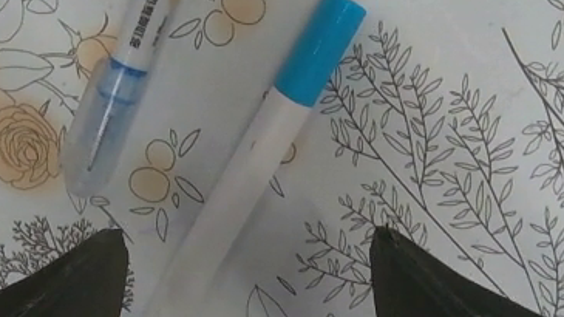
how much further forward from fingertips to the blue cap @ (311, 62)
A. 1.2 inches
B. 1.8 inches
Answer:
B
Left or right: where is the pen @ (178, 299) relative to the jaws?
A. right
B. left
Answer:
B
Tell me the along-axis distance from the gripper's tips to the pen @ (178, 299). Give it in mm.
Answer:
7 millimetres
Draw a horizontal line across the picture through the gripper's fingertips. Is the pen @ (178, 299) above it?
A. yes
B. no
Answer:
B
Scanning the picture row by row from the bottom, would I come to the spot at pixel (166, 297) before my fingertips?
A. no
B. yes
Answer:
B
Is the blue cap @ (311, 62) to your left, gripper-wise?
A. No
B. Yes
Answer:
A
